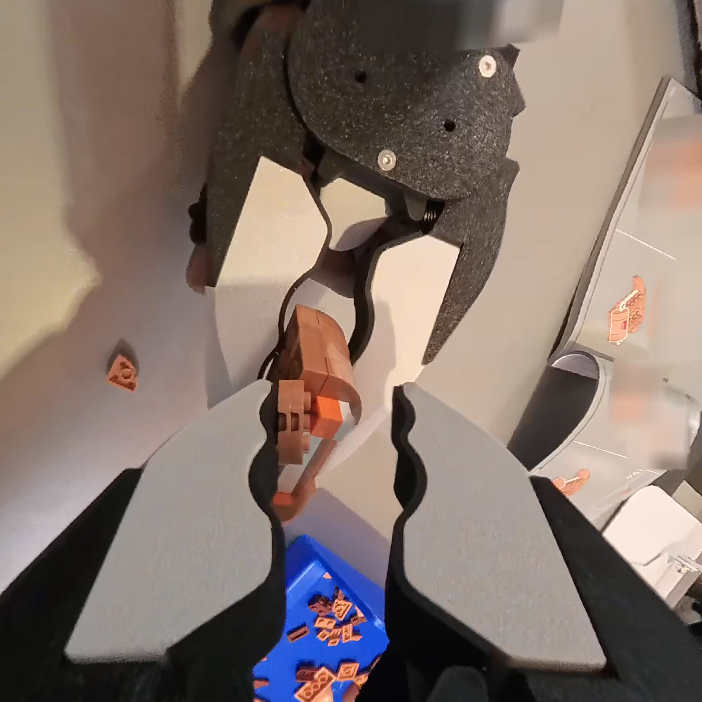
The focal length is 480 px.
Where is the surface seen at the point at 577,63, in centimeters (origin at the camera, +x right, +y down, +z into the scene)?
(13.6, -16.6, 32.0)

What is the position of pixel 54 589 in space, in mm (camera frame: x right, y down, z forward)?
(-43, 35, 64)

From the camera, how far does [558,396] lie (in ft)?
1.24

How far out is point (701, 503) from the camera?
1.613 ft

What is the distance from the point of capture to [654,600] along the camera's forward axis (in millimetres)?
67

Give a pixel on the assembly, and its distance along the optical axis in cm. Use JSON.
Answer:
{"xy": [321, 349], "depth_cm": 13.8}

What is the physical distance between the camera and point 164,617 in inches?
2.40

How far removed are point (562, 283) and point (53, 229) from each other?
314mm

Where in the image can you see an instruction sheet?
(633, 318)

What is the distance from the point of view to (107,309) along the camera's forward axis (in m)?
0.24

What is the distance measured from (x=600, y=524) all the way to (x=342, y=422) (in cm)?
42.1

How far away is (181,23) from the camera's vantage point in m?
0.24

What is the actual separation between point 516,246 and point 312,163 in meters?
0.21

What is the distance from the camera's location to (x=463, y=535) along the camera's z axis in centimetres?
7.7

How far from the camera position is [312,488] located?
15.1 cm
